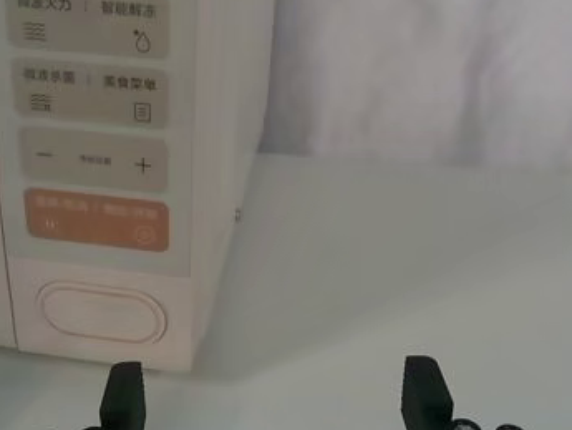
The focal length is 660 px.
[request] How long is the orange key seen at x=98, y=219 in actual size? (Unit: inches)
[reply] 2.3 inches
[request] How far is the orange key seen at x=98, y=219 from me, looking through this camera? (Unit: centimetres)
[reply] 25.9 centimetres
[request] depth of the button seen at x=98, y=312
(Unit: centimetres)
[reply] 28.0 centimetres
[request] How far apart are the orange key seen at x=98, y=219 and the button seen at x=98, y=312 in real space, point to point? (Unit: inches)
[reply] 1.8 inches
